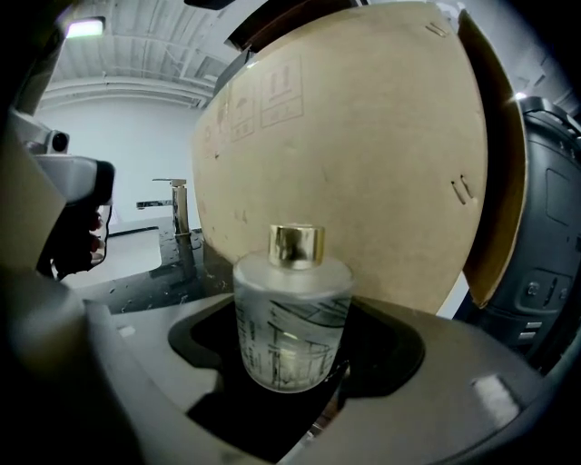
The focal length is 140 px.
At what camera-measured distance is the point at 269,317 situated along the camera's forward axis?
0.159 ft

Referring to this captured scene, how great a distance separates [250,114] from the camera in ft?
0.403

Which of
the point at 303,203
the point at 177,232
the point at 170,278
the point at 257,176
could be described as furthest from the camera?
the point at 177,232

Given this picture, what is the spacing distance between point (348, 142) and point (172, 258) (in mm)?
339

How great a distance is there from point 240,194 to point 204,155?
15.2 cm

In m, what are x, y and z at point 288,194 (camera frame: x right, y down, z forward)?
(-0.004, -0.032, 0.124)

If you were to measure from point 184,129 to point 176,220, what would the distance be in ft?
8.228

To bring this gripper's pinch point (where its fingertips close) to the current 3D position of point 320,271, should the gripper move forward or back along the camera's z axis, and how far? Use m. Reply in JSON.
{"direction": "back", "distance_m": 0.041}

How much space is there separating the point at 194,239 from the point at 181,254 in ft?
0.355

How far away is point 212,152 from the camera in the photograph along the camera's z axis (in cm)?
19.6

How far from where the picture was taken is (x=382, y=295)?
9.2 centimetres

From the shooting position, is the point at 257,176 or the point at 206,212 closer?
the point at 257,176

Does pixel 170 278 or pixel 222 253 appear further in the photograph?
pixel 222 253

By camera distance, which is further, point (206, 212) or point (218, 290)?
point (206, 212)

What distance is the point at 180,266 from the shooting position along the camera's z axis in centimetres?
20.1

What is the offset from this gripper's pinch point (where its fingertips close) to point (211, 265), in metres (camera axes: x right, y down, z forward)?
(-0.139, 0.012, 0.114)

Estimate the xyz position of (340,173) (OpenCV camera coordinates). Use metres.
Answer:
(0.034, -0.040, 0.091)

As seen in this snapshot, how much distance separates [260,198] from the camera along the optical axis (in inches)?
5.91

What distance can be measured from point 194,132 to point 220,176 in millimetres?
202

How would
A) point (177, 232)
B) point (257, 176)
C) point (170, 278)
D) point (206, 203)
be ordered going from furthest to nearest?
point (177, 232)
point (206, 203)
point (170, 278)
point (257, 176)

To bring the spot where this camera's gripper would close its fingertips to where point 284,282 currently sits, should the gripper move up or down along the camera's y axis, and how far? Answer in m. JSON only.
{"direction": "up", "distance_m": 0.031}

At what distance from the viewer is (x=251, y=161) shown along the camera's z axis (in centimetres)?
14.2

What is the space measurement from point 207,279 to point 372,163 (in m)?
0.240

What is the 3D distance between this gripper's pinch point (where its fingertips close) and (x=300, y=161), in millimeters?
111

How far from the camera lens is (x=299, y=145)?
0.103m

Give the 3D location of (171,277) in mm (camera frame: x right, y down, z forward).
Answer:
(-193, 76, 167)

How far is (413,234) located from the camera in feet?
0.237
